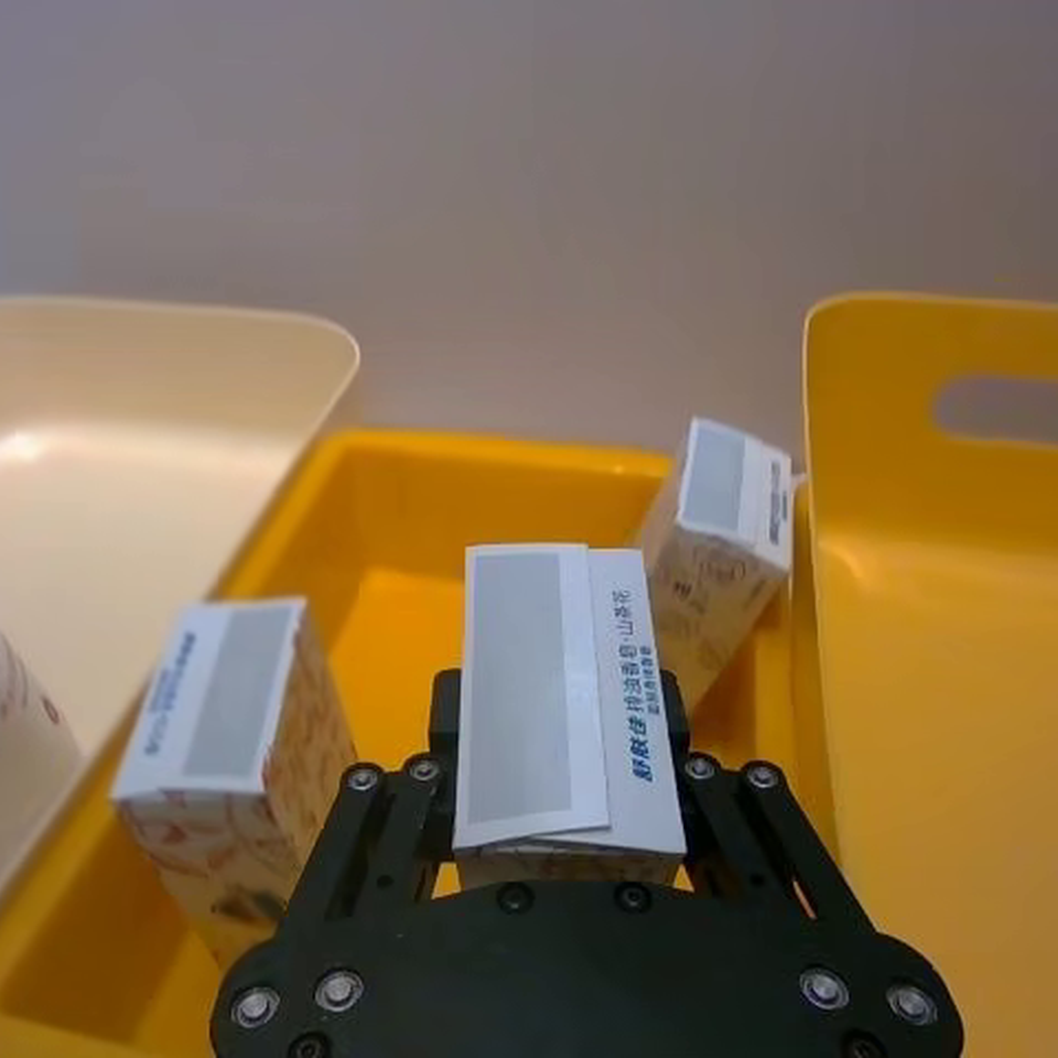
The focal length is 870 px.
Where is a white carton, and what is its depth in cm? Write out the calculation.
Pixel: (239, 754)
Opposite edges: (174, 896), (304, 604)
Apparent span = sqrt((304 - 174)^2 + (896 - 604)^2) = 320 px
True span ≈ 7.7 cm
Distance = focal length * true span / apparent span = 870 * 7.7 / 320 = 20.9 cm
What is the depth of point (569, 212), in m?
0.39
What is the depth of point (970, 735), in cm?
32.3
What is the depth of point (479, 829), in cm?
14.2
